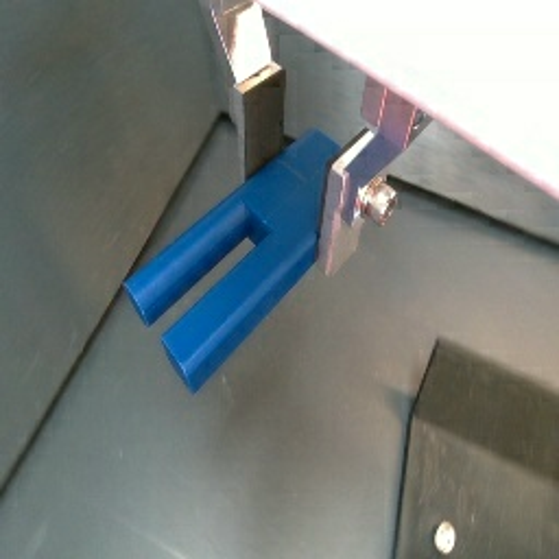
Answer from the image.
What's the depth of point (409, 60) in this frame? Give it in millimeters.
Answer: It's about 66 mm away.
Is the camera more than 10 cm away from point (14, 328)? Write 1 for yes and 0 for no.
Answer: 1
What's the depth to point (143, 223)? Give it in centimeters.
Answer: Point (143, 223) sits about 25.3 cm away.
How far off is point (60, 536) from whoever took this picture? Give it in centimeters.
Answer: Maybe 18.2 cm.
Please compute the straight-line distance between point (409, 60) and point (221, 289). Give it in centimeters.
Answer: They're about 8.5 cm apart.
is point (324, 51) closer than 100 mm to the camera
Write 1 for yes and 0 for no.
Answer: 0
